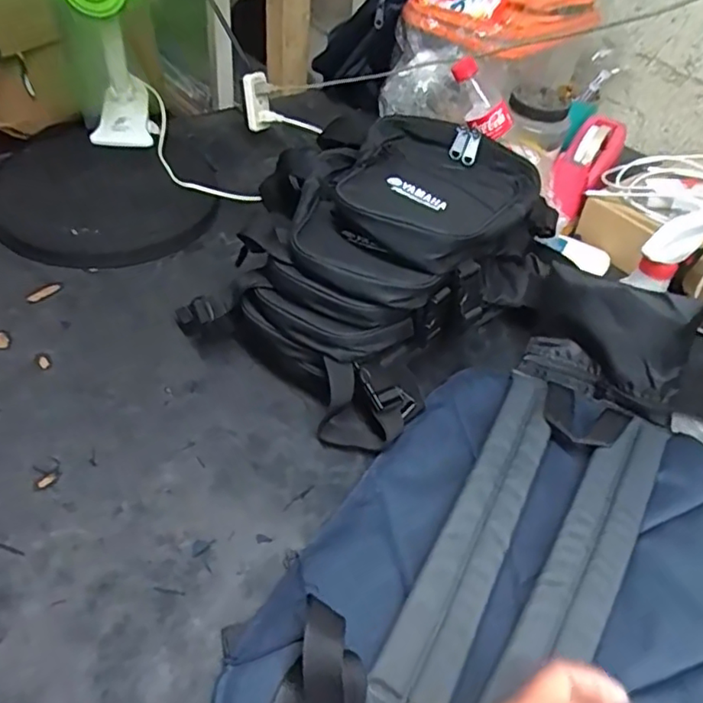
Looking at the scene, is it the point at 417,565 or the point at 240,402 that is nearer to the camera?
the point at 417,565

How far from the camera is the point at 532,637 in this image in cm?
42.5

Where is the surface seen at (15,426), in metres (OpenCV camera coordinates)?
(-0.302, 0.068, 0.532)

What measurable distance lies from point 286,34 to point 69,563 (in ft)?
3.525

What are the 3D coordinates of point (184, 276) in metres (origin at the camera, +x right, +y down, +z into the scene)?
(-0.202, -0.091, 0.714)

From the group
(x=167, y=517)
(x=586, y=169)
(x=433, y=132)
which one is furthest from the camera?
(x=586, y=169)

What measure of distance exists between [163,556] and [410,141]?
50.0 cm

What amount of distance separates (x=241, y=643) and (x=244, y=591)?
0.041 m

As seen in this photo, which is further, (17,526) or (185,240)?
(185,240)

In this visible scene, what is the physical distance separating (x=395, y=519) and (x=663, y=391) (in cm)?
29.8

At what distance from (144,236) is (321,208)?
25.4 centimetres

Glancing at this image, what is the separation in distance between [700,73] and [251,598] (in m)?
1.103

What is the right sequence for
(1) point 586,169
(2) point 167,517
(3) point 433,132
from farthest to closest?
(1) point 586,169, (3) point 433,132, (2) point 167,517

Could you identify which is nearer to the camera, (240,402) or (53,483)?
(53,483)

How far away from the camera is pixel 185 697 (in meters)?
0.392

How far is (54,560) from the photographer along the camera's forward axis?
17.68 inches

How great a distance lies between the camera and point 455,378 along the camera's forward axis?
2.016ft

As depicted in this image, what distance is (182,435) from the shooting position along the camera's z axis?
545mm

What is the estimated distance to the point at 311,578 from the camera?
441 millimetres

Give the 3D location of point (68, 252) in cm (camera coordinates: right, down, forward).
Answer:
(-32.9, -11.5, 68.7)

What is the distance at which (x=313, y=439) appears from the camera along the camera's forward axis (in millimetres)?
558

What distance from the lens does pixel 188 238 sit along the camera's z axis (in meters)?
0.746

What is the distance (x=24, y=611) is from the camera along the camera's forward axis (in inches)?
16.50
